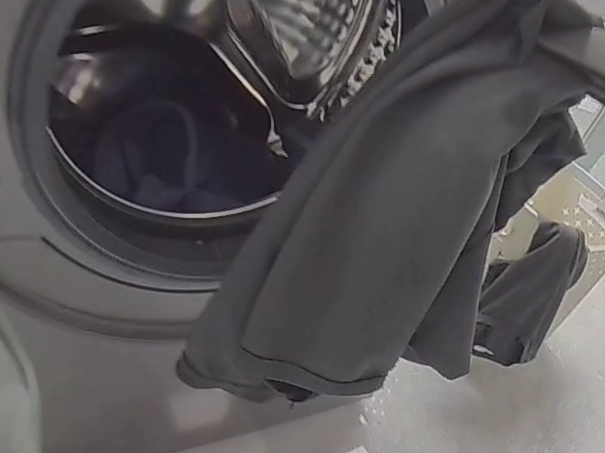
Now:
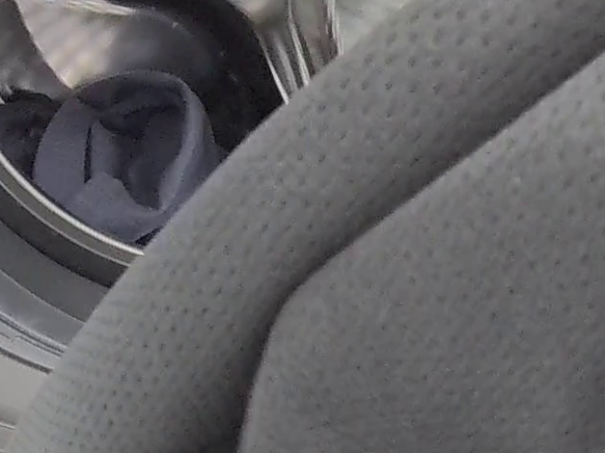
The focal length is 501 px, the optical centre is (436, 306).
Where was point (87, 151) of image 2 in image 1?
[123, 157]
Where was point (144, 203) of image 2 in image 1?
[175, 186]
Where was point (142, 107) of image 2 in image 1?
[152, 124]
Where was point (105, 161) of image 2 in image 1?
[136, 159]
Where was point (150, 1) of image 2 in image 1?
[131, 42]
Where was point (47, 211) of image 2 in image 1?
[128, 208]
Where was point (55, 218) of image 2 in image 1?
[133, 210]
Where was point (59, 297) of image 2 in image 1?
[154, 251]
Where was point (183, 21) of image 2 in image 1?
[157, 48]
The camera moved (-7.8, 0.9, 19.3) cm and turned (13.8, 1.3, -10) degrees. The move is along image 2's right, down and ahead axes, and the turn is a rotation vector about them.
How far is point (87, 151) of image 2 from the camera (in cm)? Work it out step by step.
In image 1: (123, 157)
Lens distortion: too large to triangulate
Depth ~ 28.8 cm
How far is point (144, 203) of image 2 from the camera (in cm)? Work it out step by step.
In image 1: (175, 186)
Lens distortion: too large to triangulate
Depth ~ 25.6 cm
